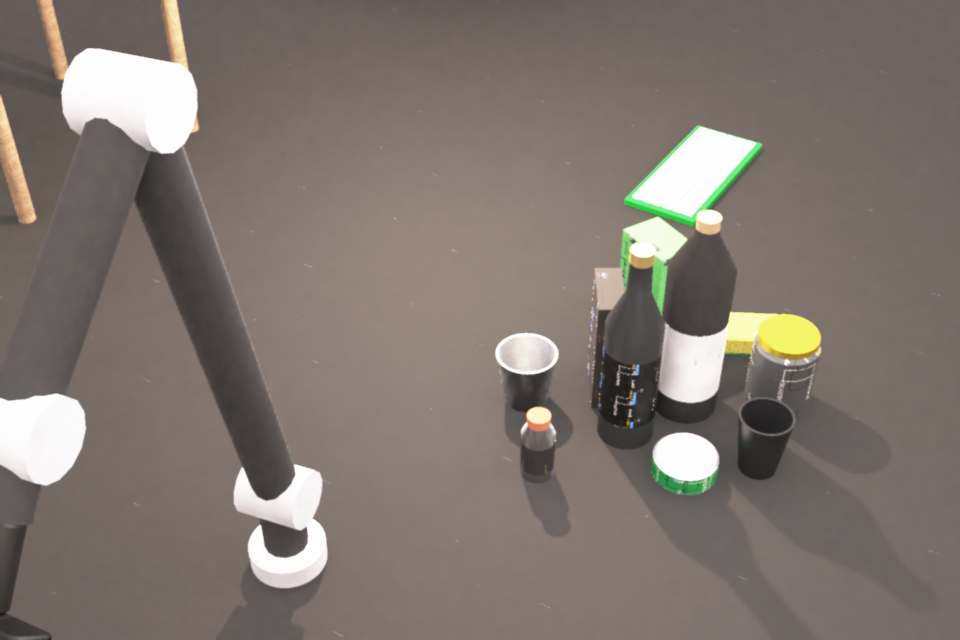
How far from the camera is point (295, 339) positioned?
1754 millimetres

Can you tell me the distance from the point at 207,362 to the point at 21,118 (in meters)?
1.385

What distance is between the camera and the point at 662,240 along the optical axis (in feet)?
5.452

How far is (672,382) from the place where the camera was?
157.2 cm

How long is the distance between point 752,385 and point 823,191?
605mm

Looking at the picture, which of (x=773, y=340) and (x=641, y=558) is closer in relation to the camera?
(x=641, y=558)

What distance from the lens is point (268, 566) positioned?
4.507ft

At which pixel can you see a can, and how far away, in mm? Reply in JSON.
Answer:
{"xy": [685, 464], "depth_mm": 1499}

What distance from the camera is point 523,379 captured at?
5.168 feet

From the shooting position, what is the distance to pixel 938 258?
1906 millimetres

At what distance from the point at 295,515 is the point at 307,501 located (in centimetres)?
2.8

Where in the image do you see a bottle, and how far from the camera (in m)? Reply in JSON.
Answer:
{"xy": [695, 323], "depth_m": 1.498}

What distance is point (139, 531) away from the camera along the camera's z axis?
4.797 feet

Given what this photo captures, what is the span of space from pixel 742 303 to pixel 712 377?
0.288 m

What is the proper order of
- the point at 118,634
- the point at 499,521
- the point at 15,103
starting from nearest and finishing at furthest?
1. the point at 118,634
2. the point at 499,521
3. the point at 15,103

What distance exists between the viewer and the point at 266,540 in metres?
1.374

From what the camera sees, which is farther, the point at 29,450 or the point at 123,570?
the point at 123,570

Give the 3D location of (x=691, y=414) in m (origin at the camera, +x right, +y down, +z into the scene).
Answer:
(0.289, 0.129, 1.597)

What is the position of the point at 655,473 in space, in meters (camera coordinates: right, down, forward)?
(0.227, 0.199, 1.514)
